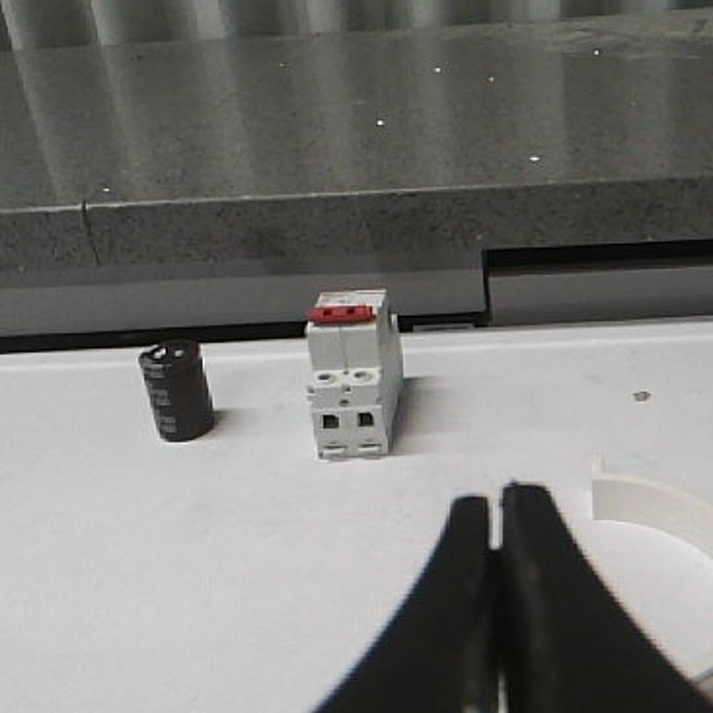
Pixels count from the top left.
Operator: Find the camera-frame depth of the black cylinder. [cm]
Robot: 48.8 cm.
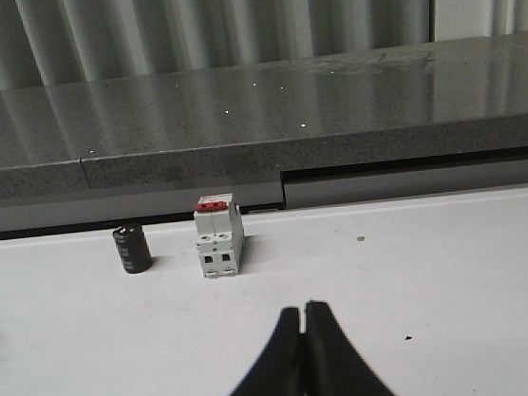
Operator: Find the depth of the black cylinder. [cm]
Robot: 48.2 cm.
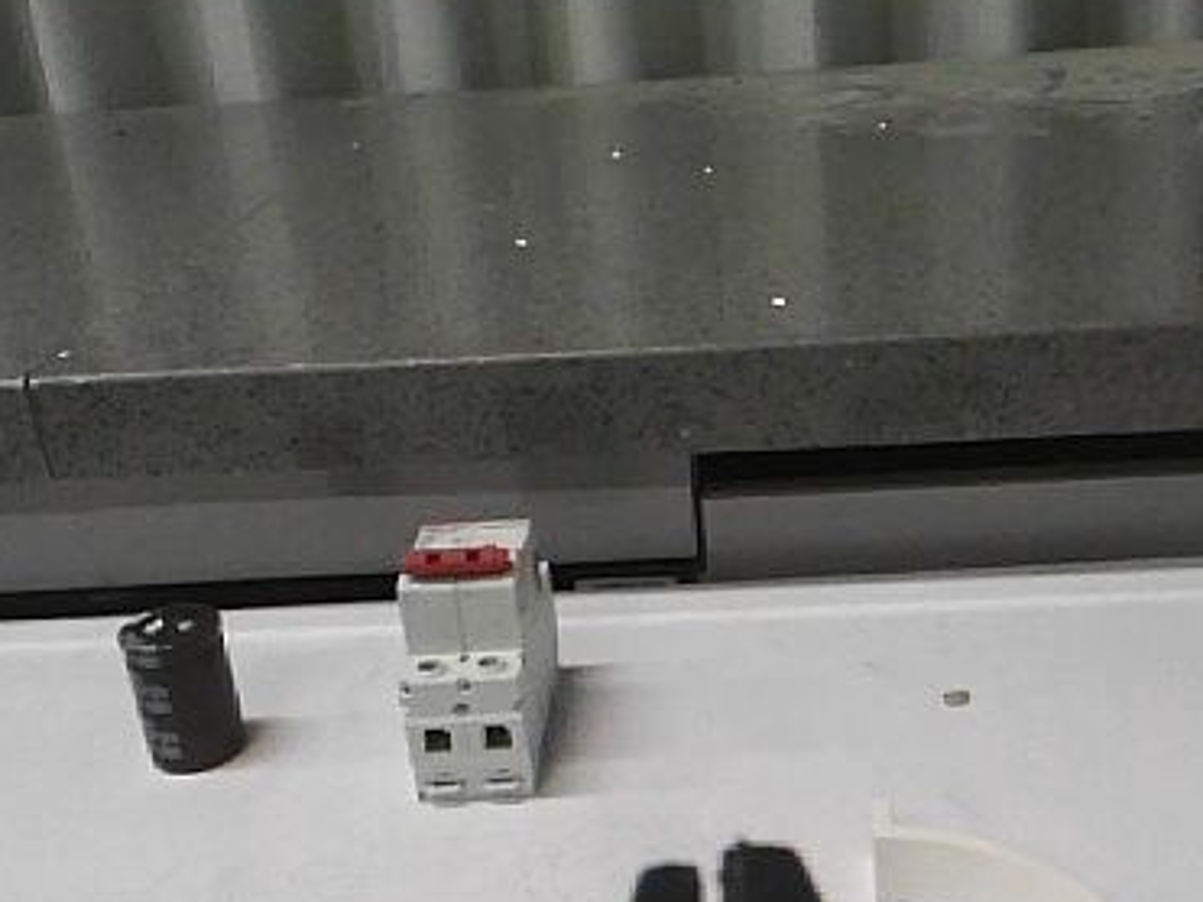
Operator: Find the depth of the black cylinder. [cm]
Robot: 48.7 cm.
